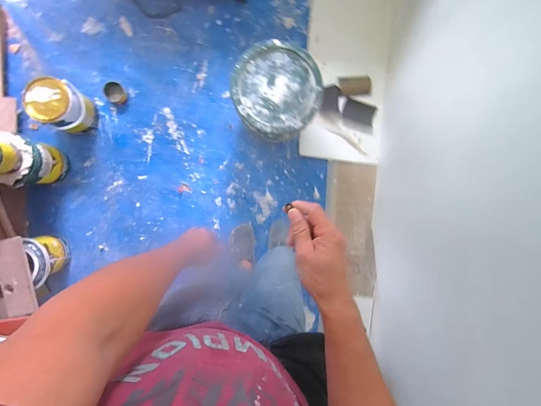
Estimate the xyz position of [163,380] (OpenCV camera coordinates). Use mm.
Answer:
(-101, 167, 275)

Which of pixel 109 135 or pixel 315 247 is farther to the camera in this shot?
pixel 109 135

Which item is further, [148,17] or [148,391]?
[148,17]

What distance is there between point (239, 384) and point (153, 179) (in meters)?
1.105

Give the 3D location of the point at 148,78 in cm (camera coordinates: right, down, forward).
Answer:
(-51.3, -52.1, 122.0)

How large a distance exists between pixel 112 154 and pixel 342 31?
1.098 metres

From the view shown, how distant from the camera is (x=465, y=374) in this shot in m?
0.690

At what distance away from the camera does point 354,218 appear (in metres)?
1.317

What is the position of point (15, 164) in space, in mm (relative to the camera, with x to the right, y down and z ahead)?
(-860, -128, 980)

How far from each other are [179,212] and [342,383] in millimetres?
1033

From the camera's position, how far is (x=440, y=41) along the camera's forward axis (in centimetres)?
91.8

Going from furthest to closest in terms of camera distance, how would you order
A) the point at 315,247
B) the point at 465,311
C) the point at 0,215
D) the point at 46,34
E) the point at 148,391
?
the point at 46,34 > the point at 0,215 > the point at 465,311 > the point at 315,247 > the point at 148,391

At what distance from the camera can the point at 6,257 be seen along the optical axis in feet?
3.321

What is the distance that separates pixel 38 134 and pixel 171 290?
1034 mm

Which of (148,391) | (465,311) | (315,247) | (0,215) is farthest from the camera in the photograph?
(0,215)

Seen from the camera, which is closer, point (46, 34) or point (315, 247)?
point (315, 247)

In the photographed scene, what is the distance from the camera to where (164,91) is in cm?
123.1

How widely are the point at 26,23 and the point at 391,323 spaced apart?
1820mm

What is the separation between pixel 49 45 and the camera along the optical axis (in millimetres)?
1140

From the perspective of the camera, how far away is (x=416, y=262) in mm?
935

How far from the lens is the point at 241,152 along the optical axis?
125.7cm

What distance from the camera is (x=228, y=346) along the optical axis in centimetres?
37.1

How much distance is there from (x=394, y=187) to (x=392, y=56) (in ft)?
1.887
